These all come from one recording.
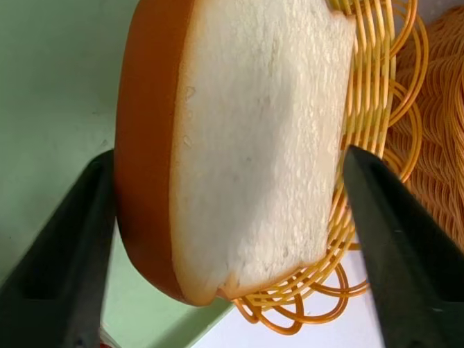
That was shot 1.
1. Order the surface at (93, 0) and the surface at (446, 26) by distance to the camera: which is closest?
surface at (93, 0)
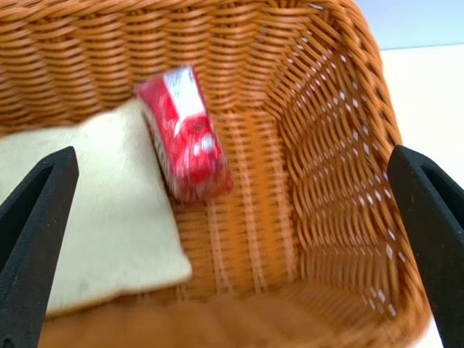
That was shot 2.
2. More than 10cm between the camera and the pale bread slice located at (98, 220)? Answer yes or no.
Yes.
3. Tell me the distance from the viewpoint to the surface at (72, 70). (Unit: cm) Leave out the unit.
25
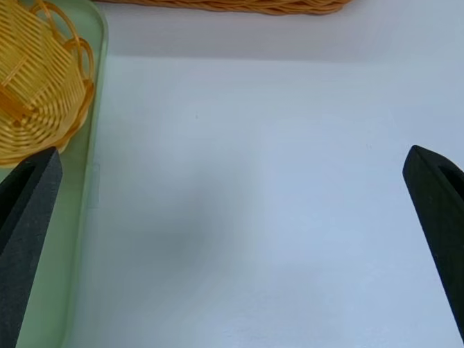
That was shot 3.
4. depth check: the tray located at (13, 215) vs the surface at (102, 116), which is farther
surface at (102, 116)
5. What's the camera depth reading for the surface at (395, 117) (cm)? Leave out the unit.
33
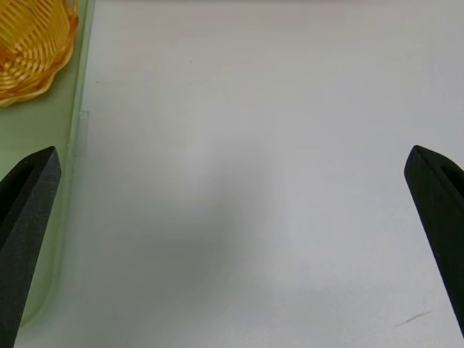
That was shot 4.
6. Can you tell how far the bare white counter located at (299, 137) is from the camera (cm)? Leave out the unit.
28
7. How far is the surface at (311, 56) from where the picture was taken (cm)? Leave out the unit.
30
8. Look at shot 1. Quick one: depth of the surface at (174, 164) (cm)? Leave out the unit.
10
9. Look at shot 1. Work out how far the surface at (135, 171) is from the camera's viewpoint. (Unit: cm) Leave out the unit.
10
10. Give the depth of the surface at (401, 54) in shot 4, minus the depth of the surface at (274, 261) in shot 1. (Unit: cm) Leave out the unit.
15
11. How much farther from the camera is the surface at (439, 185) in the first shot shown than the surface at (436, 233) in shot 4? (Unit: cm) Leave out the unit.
14
